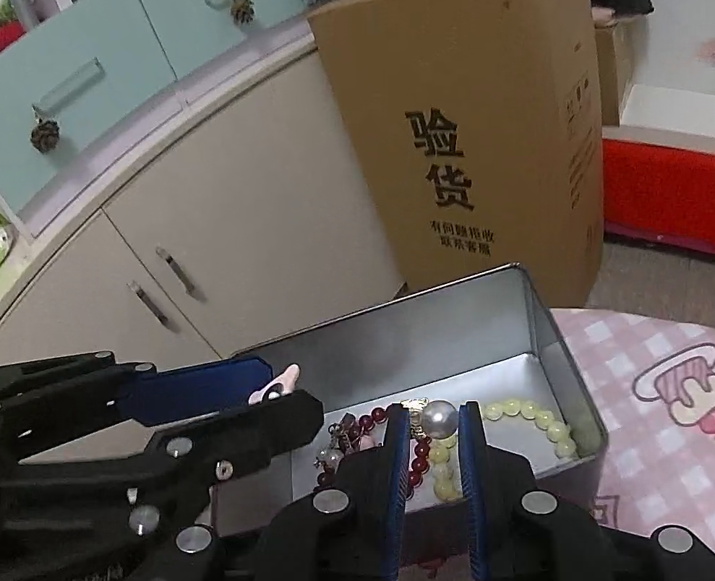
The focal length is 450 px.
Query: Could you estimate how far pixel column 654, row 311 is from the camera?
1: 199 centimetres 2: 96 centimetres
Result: 2: 96 centimetres
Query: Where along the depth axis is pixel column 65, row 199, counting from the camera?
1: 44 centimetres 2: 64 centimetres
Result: 2: 64 centimetres
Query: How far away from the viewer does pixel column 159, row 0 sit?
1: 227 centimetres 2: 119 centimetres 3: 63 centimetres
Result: 3: 63 centimetres
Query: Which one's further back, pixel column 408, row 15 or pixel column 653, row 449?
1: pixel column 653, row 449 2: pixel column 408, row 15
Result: 2: pixel column 408, row 15
